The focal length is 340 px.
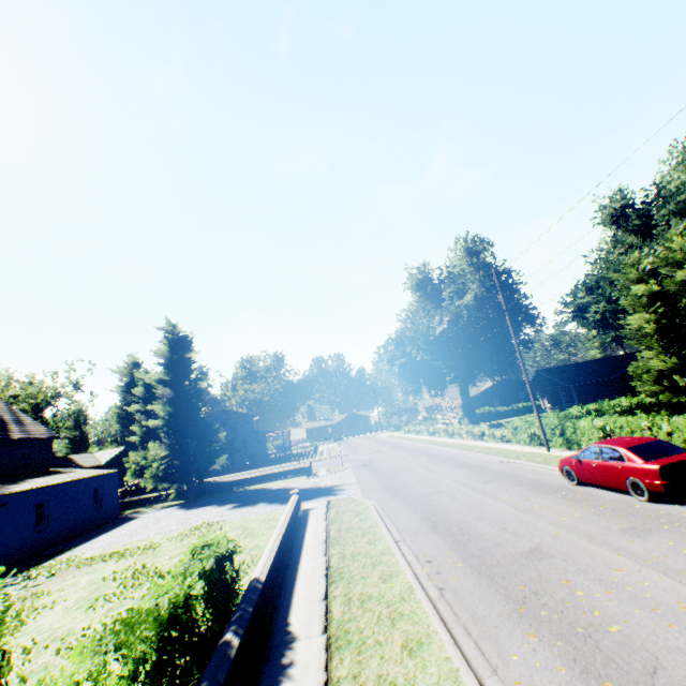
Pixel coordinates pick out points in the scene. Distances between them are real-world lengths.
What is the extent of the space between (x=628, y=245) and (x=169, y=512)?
5842 centimetres

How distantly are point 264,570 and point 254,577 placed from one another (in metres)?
0.39

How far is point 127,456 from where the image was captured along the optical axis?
61312mm

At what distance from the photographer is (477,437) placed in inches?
1275

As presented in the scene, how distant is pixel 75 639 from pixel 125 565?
19.6ft

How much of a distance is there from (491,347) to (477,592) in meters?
37.9

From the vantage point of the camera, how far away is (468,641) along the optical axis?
226 inches

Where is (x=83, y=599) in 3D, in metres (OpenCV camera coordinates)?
(-8.15, 8.05, 10.76)

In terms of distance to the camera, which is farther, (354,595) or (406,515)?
(406,515)

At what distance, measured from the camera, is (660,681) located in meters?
4.36

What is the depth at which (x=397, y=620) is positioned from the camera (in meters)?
6.50

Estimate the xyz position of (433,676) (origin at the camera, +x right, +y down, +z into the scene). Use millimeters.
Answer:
(1312, 4837, 4969)

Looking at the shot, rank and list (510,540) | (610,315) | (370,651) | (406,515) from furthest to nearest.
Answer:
(610,315), (406,515), (510,540), (370,651)

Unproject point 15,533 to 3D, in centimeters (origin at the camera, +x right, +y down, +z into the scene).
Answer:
(-1729, 1005, 1811)

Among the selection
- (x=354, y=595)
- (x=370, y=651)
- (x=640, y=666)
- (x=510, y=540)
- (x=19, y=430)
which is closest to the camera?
(x=640, y=666)

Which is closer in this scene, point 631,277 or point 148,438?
point 631,277

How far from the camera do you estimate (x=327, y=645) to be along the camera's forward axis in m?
6.13

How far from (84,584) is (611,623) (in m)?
15.6

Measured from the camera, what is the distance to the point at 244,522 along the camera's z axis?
17.0 metres

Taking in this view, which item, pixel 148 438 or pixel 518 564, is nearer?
pixel 518 564

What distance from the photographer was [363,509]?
1492 cm

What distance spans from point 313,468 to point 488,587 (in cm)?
2800

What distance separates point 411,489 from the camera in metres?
17.5
